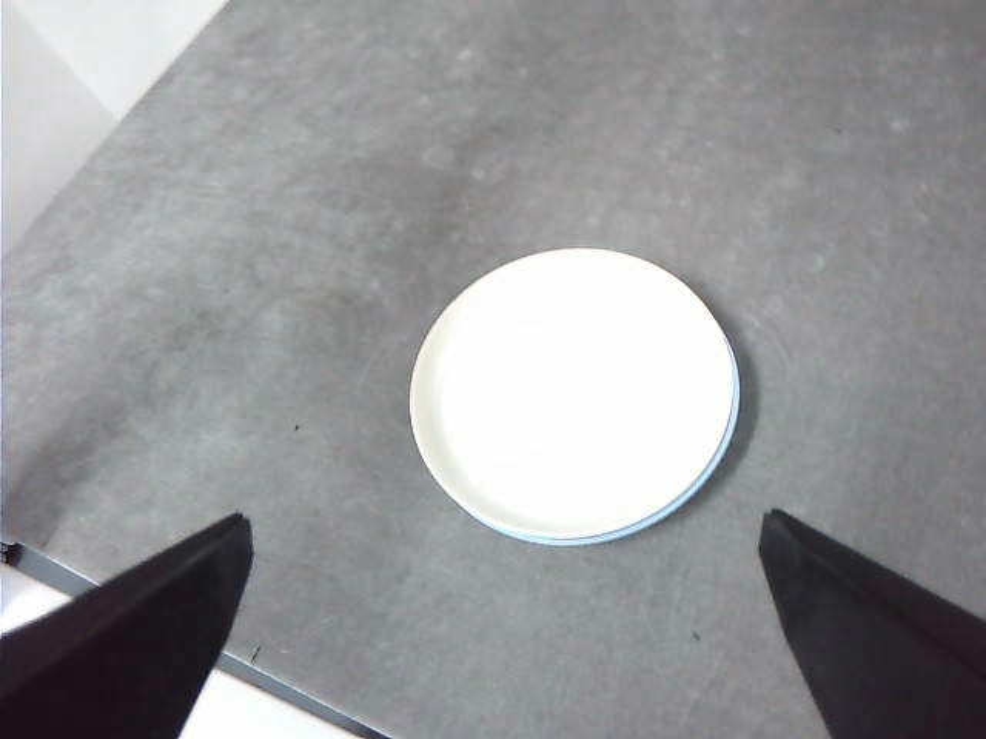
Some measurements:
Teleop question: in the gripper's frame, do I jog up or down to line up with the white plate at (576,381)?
down
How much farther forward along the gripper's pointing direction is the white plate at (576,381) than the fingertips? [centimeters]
approx. 33.0 centimeters
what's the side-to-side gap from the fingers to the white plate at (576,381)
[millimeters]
right 48 millimeters
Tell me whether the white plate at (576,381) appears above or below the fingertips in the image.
above
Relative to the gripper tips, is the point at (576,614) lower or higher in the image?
lower
